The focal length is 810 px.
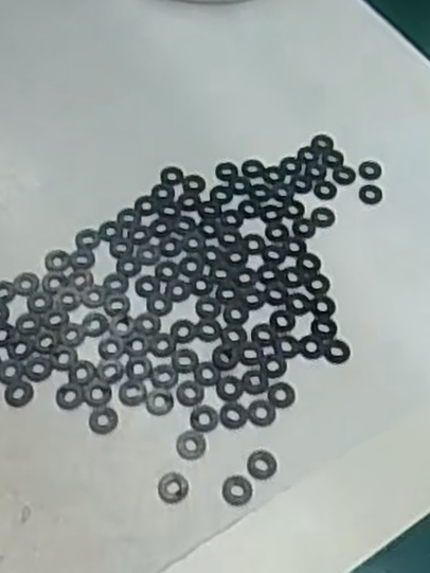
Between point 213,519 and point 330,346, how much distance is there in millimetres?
82

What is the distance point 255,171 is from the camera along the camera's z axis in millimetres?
374

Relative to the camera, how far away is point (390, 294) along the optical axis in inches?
13.48

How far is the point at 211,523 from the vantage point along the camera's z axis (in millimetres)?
294

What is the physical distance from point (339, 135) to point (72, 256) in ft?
0.460

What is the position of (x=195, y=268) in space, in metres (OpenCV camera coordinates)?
(-0.008, -0.008, 0.346)

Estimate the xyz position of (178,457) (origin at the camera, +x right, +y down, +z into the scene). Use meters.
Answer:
(-0.013, 0.062, 0.304)

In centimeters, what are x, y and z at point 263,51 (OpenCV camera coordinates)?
(2.5, -12.2, 40.8)

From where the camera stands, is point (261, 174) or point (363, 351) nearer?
point (363, 351)

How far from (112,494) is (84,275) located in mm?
92

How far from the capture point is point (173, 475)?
0.989ft

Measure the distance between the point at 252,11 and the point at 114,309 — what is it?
0.195 m

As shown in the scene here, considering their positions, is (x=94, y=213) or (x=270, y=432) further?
(x=94, y=213)

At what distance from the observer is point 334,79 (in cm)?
40.0

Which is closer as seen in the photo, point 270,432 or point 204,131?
point 270,432

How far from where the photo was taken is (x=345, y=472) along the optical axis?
30.2 centimetres

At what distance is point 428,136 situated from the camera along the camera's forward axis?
1.260 ft

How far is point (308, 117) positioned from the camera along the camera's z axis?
0.385 m

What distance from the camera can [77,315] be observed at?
33.3 centimetres

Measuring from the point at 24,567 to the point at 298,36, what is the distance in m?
0.283

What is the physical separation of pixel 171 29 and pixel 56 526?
10.17 inches
